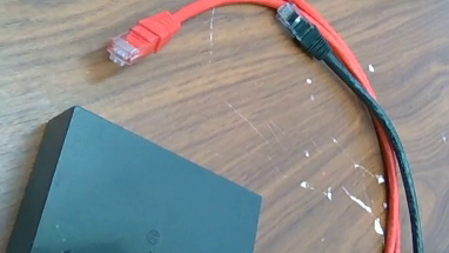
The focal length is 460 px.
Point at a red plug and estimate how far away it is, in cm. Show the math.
Position in the image: (152, 33)
Edge pixels: (135, 26), (152, 53)
Size in the image = √((152 - 135)² + (53 - 26)²) = 32 px
Real size ≈ 1.4 cm
Distance = focal length × real size / size in the image = 460 × 1.4 / 32 = 20.1 cm
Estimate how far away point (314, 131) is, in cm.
28.8
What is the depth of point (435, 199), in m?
0.381
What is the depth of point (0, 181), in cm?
16.8
